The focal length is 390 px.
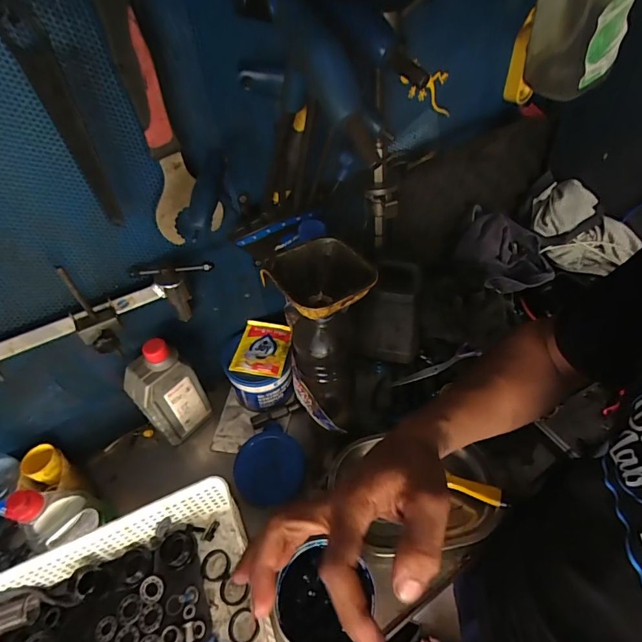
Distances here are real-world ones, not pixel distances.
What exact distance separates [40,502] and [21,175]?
13.39 inches

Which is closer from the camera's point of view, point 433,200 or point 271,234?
point 271,234

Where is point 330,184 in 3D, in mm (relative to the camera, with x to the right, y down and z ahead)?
(12, -180, 515)

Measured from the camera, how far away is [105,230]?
429 mm

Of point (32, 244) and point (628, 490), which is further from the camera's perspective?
point (32, 244)

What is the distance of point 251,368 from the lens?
577 millimetres

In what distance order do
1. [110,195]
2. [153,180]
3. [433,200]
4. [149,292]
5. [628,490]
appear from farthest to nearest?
1. [433,200]
2. [149,292]
3. [153,180]
4. [110,195]
5. [628,490]

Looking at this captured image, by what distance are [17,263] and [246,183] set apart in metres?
0.26

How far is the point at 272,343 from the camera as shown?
60.8 cm

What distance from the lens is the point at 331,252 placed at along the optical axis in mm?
425

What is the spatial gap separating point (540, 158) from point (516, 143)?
76mm

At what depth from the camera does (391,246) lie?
62.8 centimetres

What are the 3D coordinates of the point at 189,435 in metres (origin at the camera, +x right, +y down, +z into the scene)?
(-0.207, 0.182, 0.618)

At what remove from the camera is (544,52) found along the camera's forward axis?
1.101 feet

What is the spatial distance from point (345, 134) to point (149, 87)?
0.19 m

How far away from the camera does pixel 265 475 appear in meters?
0.55

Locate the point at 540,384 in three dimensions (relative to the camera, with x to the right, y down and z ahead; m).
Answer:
(0.217, 0.063, 0.385)

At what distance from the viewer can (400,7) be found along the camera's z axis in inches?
16.28

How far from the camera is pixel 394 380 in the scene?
646mm

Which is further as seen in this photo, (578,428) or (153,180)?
(578,428)

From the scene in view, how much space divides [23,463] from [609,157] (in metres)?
0.99

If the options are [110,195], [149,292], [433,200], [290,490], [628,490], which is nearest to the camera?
[628,490]

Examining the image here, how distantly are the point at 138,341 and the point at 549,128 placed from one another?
0.71 meters
